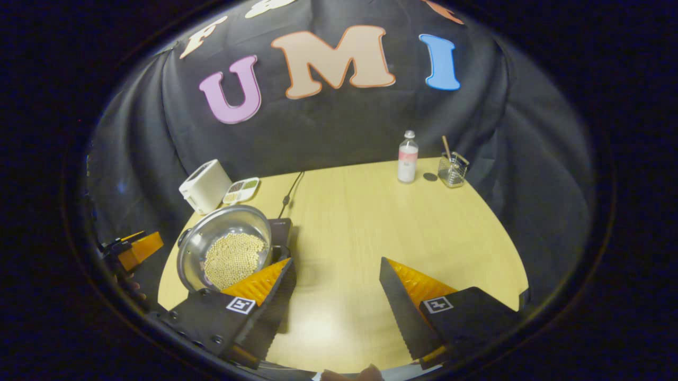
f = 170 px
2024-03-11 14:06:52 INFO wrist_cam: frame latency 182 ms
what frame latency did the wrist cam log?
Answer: The wrist cam logged a frame latency of 182 ms.
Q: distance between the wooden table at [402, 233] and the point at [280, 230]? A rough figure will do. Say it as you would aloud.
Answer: thirty centimetres
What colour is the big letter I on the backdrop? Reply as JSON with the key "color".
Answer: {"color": "blue"}
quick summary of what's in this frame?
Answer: A gripper's two open jaws reach over a light wooden table holding a metal pot of small pale pieces, a bottle, a glass container and a white box-like item, with big letters on a dark cloth behind.
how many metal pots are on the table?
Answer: Just one
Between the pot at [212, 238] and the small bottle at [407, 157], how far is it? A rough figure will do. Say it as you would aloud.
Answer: sixty-three centimetres
